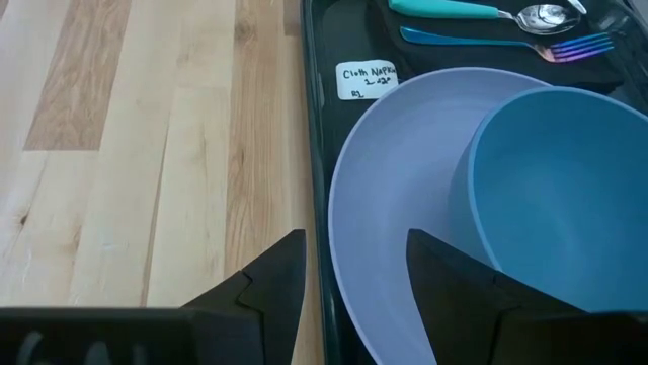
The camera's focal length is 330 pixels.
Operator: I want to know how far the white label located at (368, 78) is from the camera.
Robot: It's 26.8 centimetres away.
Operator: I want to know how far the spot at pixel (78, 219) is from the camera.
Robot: It's 20.1 centimetres away.
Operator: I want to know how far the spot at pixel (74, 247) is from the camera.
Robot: It's 19.4 centimetres away.
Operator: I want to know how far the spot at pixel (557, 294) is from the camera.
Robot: It's 20.3 centimetres away.
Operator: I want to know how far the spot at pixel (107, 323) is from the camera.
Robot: It's 3.5 centimetres away.
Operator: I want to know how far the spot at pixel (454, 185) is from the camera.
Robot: It's 17.6 centimetres away.
